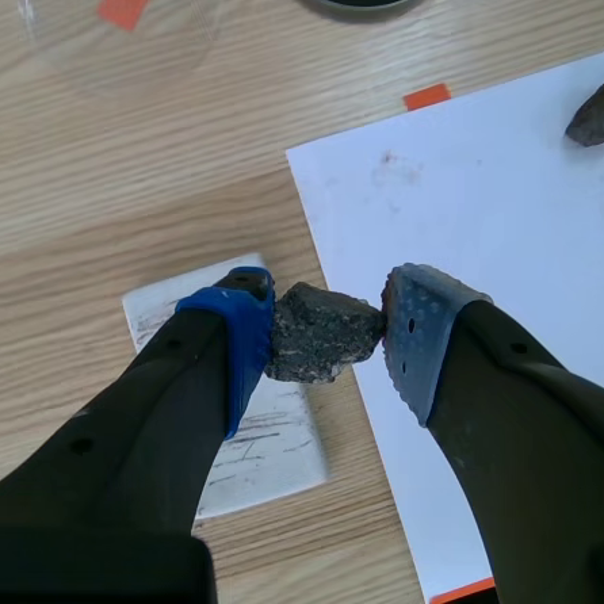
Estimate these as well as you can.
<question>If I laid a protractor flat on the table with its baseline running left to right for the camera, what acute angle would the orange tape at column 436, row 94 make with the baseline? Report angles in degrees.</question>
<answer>19</answer>
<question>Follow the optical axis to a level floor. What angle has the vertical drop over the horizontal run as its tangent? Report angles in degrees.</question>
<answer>89</answer>
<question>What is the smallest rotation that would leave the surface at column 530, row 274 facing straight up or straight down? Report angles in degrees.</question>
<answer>0</answer>
